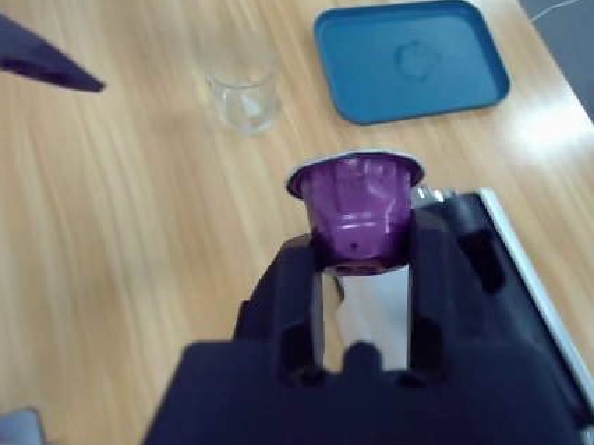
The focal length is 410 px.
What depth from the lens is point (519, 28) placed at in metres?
0.564

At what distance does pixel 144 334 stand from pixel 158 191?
148 mm

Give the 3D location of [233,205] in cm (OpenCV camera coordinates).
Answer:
(-6.7, -1.7, 46.1)

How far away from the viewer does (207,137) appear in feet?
1.612

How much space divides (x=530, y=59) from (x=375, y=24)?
0.218 meters

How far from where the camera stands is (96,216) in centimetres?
45.5

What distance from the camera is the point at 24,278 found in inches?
16.98

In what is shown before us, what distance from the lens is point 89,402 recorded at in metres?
0.390

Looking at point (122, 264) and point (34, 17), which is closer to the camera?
point (122, 264)

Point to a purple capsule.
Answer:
(356,211)

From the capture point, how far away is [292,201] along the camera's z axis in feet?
1.523

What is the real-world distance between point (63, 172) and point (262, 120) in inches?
8.34

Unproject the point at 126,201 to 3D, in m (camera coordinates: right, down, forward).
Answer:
(-0.174, -0.020, 0.461)

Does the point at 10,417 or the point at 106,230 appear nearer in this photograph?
the point at 10,417

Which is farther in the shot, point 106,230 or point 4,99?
point 4,99

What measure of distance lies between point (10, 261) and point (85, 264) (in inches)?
2.70

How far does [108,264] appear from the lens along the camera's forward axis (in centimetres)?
43.7

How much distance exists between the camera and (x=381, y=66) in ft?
1.745
